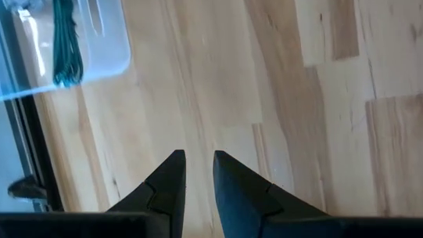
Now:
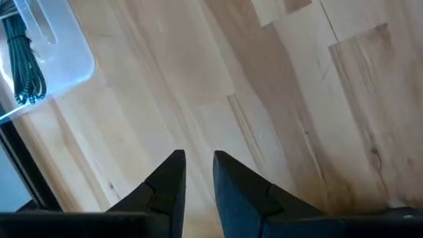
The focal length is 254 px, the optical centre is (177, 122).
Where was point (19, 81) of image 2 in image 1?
[60, 62]
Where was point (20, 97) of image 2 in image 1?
[57, 77]
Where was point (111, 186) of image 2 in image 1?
[114, 182]
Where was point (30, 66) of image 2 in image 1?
[72, 51]
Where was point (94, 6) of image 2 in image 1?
[144, 7]
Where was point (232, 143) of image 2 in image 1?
hidden
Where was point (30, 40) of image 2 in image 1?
[75, 25]
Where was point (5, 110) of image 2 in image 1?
[30, 85]
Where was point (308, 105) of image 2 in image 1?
[331, 152]
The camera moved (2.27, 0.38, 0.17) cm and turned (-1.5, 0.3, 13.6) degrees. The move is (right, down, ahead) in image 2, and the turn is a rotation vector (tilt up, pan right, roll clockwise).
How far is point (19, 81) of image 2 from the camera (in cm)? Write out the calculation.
Same point in image 1: (60, 62)
Lens distortion: small
Corrected for the turn = (60, 62) rotated by (1.5, -0.3, -13.6) degrees = (46, 85)
Shift in x = 46 − 19 = 27 px
Pixels from centre = 46 − 177 = -131 px
Depth = (focal length × move right − pixels from centre × move ahead) ÷ shift = (254 × 2.27 − (-131) × 0.17) ÷ 27 = (576.58 − (-22.27)) ÷ 27 = 598.85 ÷ 27 = 22.2 cm
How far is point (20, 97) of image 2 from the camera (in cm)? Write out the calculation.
Same point in image 1: (57, 77)
Lens distortion: small
Corrected for the turn = (57, 77) rotated by (1.5, -0.3, -13.6) degrees = (47, 100)
Shift in x = 47 − 20 = 27 px
Pixels from centre = 47 − 177 = -130 px
Depth = (focal length × move right − pixels from centre × move ahead) ÷ shift = (254 × 2.27 − (-130) × 0.17) ÷ 27 = (576.58 − (-22.1)) ÷ 27 = 598.68 ÷ 27 = 22.2 cm
